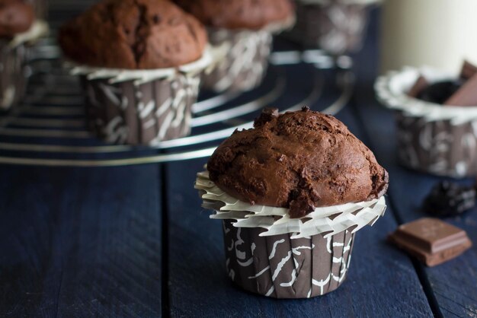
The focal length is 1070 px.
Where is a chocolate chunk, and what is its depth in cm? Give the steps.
Location: (431, 240)
Opposite edges: (388, 236), (471, 245)
Size in the image = √((471 − 388)² + (245 − 236)²) = 83 px
Actual size ≈ 3.8 cm
Depth = focal length × actual size ÷ size in the image = 1070 × 3.8 ÷ 83 = 49.0 cm
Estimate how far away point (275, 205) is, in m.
0.417
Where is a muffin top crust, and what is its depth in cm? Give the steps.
Location: (297, 163)
Opposite edges: (210, 157), (385, 171)
Size in the image = √((385 − 210)² + (171 − 157)²) = 176 px
Actual size ≈ 7.0 cm
Depth = focal length × actual size ÷ size in the image = 1070 × 7.0 ÷ 176 = 42.6 cm
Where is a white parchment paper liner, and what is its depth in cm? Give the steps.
Location: (285, 223)
Opposite edges: (203, 205), (373, 223)
Size in the image = √((373 − 203)² + (223 − 205)²) = 171 px
Actual size ≈ 6.7 cm
Depth = focal length × actual size ÷ size in the image = 1070 × 6.7 ÷ 171 = 41.9 cm
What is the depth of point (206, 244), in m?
0.491
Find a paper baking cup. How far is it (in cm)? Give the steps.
Location: (286, 243)
Opposite edges: (224, 235), (350, 252)
Size in the image = √((350 − 224)² + (252 − 235)²) = 127 px
Actual size ≈ 5.1 cm
Depth = focal length × actual size ÷ size in the image = 1070 × 5.1 ÷ 127 = 43.0 cm
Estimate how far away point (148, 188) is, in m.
0.554
